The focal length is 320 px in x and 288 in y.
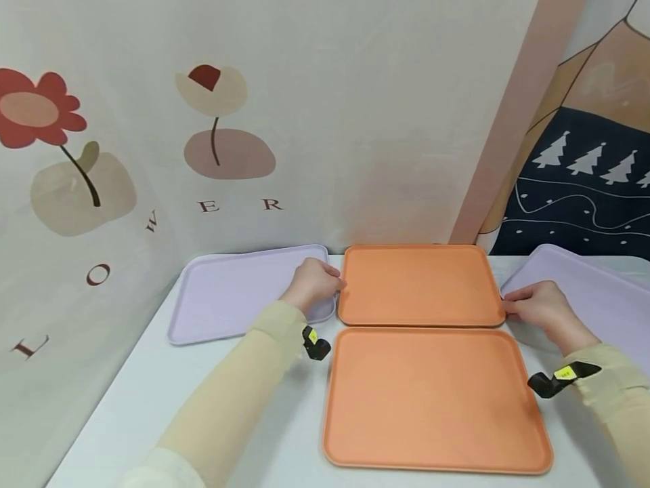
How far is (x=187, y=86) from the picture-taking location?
1.543 feet

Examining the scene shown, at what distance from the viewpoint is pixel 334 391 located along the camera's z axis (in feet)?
1.583

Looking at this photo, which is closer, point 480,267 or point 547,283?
point 547,283

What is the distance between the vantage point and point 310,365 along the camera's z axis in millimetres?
535

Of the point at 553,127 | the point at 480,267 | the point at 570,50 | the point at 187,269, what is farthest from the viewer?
the point at 187,269

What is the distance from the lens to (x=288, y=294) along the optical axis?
47.7cm

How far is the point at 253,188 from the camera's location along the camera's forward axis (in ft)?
2.019

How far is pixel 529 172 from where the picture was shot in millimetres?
528

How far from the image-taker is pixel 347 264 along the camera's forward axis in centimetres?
67.7

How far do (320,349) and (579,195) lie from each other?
1.822 feet

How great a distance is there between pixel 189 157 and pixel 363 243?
1.215 feet

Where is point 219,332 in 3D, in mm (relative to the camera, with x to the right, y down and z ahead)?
(-209, 199, 678)

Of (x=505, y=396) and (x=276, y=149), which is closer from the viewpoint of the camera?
(x=505, y=396)

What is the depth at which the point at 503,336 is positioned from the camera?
501mm

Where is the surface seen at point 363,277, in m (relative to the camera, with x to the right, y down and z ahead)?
(0.079, 0.075, 0.642)

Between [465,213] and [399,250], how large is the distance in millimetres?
162

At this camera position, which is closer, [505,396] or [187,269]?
[505,396]

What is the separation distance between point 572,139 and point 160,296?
0.810m

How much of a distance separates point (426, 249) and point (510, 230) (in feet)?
0.607

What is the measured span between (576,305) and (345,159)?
464mm

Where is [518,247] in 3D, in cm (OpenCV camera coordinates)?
(43.3, 0.9, 66.5)

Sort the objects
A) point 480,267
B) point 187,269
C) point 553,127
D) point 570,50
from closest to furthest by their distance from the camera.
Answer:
point 570,50 → point 553,127 → point 480,267 → point 187,269

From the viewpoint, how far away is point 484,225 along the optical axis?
1.948 ft
